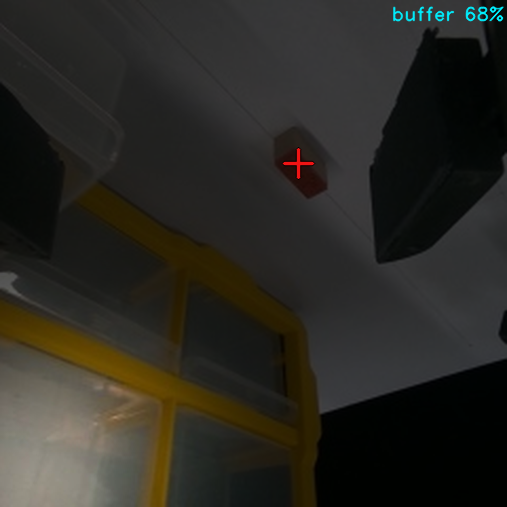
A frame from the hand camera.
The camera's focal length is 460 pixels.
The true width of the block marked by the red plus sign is 22 mm.
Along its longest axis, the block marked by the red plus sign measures 42 mm.
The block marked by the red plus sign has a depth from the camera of 260 mm.
